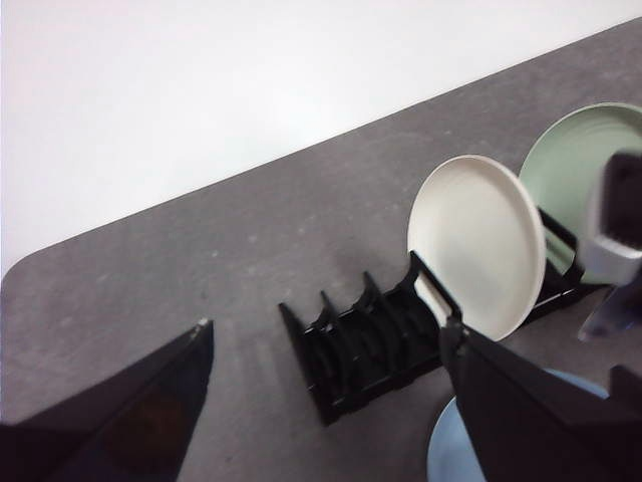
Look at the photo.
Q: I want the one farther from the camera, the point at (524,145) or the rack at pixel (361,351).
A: the point at (524,145)
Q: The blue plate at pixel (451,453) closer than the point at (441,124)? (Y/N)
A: Y
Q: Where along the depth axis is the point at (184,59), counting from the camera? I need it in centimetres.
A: around 72 centimetres
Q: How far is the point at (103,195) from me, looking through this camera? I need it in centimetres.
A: around 82 centimetres
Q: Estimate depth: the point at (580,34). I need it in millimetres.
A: around 937 millimetres
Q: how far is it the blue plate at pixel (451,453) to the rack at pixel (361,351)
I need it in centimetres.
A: around 14 centimetres
